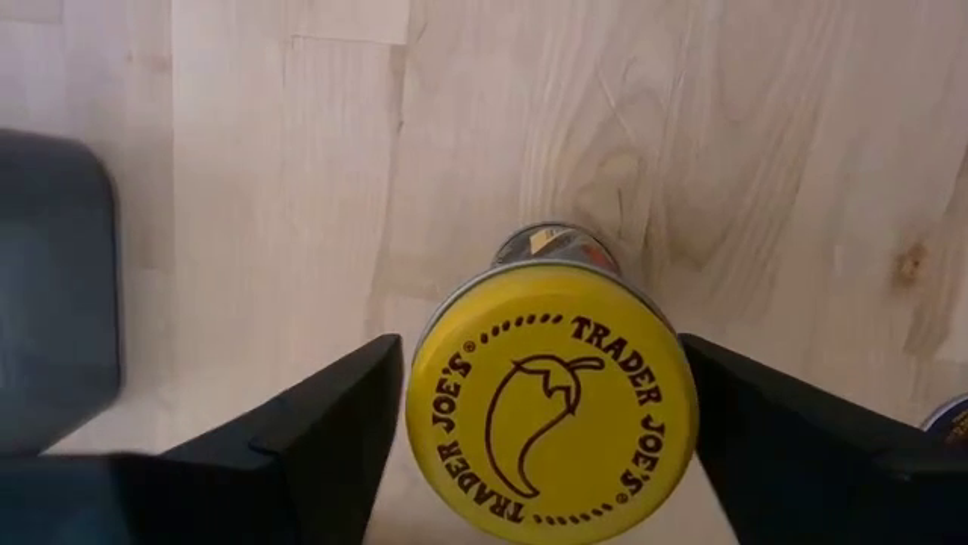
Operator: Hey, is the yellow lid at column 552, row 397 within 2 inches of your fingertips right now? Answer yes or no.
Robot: Yes
